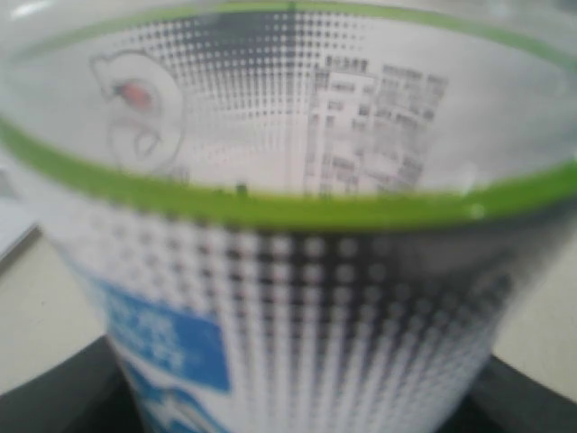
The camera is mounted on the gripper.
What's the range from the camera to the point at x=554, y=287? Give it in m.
Close to 0.200m.
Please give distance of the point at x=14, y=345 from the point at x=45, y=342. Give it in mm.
The distance is about 13mm.
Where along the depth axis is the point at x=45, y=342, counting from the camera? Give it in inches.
Around 7.4in.
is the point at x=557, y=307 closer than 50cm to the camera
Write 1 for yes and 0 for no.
1
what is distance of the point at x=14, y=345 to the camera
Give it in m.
Approximately 0.189m.
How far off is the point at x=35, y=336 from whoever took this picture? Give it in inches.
7.6in or so.
